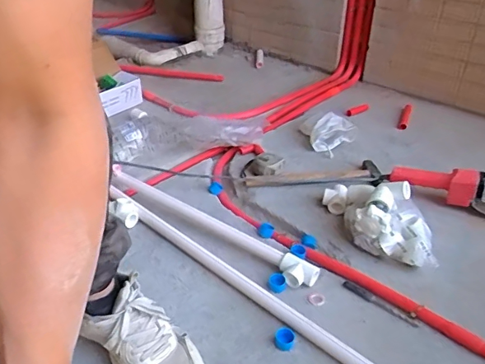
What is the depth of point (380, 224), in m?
0.853
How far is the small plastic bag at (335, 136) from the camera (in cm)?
120.8
